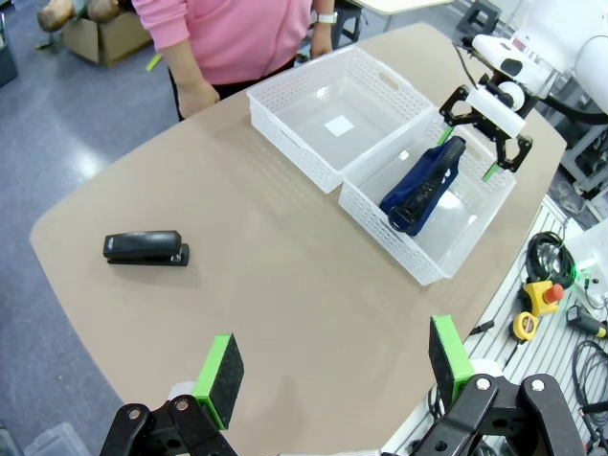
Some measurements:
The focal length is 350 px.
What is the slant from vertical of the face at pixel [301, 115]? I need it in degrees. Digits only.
89
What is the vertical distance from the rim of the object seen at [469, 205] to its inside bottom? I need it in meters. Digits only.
0.071
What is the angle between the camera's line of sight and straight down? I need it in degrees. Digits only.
29
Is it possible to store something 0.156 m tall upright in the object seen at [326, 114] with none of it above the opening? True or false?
false
